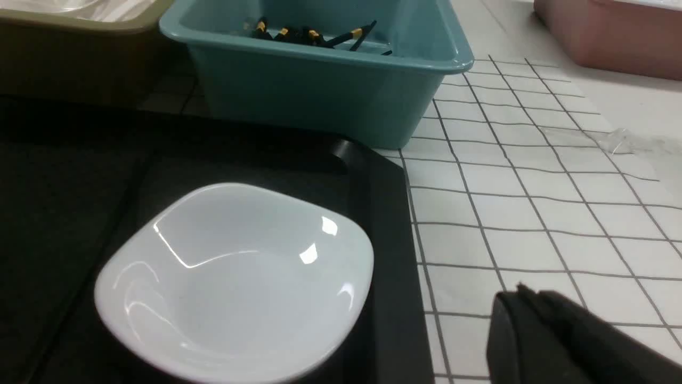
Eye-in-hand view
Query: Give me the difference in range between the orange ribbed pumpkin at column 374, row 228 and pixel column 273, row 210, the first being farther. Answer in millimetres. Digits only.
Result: Not in frame.
Query: At which pixel can you see any tray, and how far away, in millimetres?
Result: column 389, row 239, 303 mm
Query: Give the depth of the table at column 533, row 214 relative to the camera. Answer in millimetres. Digits only.
Result: 372
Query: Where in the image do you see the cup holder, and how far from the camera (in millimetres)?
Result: Not in the image.
